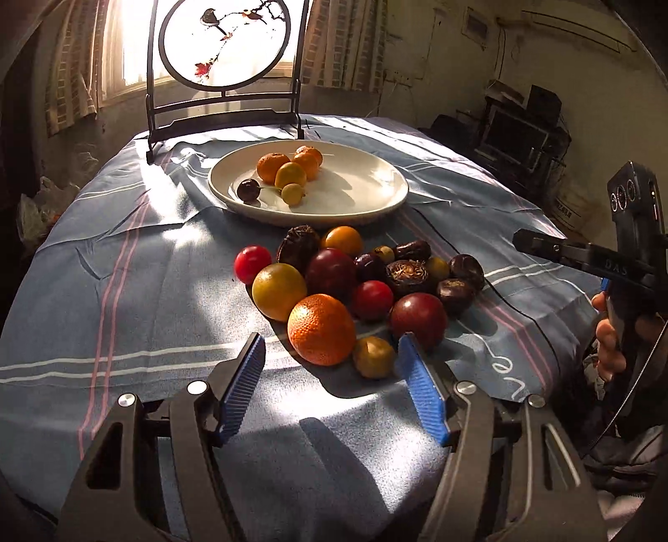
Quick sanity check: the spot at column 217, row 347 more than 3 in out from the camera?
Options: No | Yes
Yes
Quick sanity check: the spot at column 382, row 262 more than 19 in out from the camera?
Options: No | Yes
No
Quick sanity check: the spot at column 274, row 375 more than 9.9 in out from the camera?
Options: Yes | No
No
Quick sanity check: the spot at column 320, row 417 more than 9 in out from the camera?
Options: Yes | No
No
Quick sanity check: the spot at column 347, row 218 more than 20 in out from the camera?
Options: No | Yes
No
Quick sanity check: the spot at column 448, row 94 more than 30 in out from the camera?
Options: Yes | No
Yes
